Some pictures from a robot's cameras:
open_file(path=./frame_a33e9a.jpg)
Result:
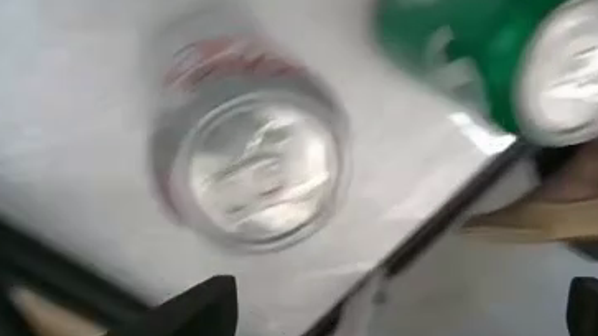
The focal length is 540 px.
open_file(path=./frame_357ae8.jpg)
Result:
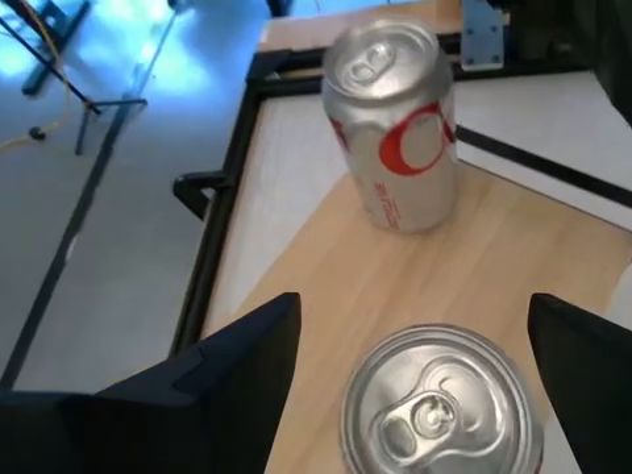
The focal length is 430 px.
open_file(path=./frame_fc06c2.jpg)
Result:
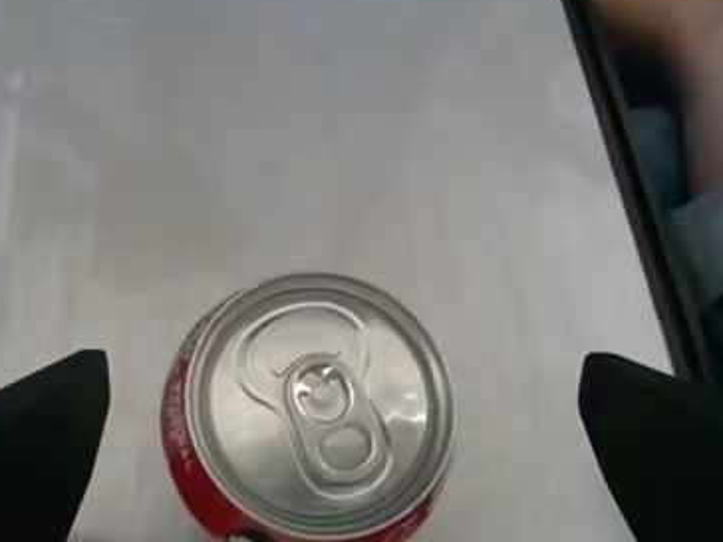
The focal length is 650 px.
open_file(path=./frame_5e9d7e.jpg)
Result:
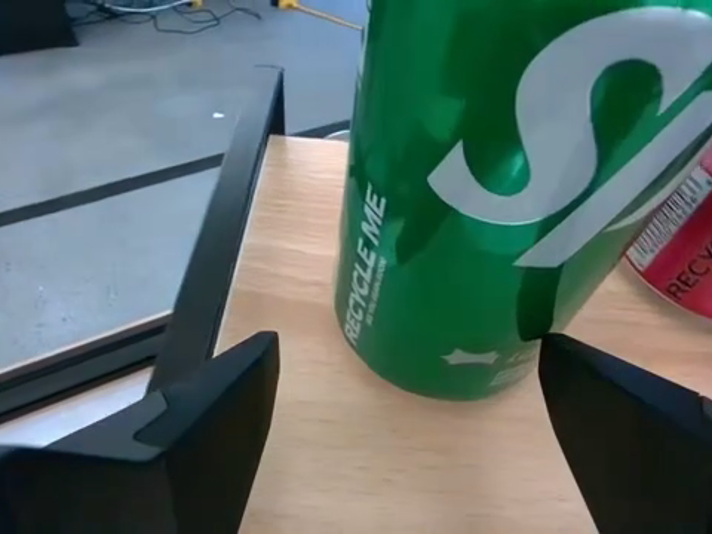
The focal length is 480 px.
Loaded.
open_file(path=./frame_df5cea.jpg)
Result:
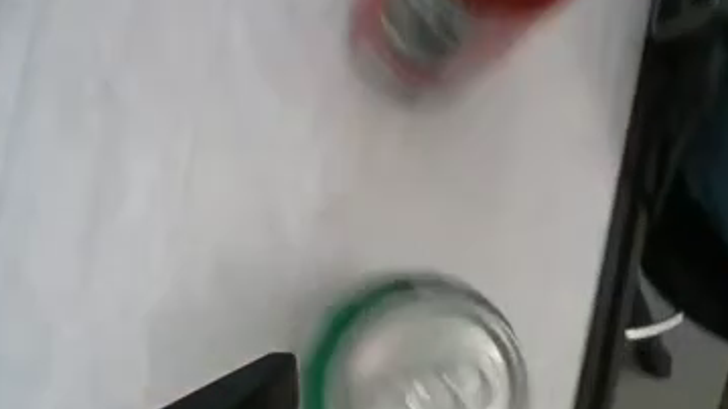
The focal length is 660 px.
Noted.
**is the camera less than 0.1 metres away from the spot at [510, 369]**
no

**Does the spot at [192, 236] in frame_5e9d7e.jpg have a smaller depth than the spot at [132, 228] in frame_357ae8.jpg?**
yes

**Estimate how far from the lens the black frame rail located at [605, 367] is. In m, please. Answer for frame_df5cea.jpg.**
0.318 metres

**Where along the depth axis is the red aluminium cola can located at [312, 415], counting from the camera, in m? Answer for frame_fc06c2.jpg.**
0.130 metres

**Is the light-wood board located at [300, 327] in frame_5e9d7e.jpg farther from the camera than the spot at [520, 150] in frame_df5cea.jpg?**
no

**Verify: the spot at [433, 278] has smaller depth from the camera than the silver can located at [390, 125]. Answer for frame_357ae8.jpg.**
no

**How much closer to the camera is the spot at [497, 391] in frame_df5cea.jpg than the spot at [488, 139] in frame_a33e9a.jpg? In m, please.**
0.161 metres

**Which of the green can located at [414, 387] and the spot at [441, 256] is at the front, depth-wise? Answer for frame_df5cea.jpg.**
the green can located at [414, 387]

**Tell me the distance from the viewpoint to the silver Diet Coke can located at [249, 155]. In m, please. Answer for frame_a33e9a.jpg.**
0.167 metres

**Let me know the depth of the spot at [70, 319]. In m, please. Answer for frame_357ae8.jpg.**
1.640 metres

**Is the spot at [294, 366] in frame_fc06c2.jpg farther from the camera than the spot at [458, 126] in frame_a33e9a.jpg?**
no

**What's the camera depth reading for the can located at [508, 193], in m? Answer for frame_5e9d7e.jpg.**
0.074 metres

